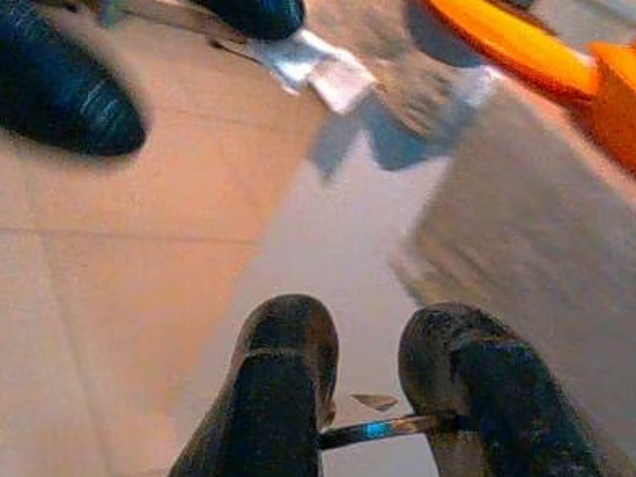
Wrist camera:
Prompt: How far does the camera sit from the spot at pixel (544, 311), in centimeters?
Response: 53.6 centimeters

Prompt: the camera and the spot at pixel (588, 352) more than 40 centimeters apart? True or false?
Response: true

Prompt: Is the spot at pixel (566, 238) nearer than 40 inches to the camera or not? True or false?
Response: true

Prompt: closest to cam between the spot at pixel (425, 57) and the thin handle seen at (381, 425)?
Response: the thin handle seen at (381, 425)

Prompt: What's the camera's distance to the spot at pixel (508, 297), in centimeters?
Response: 56.8 centimeters

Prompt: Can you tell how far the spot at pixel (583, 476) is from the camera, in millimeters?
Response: 60 millimeters

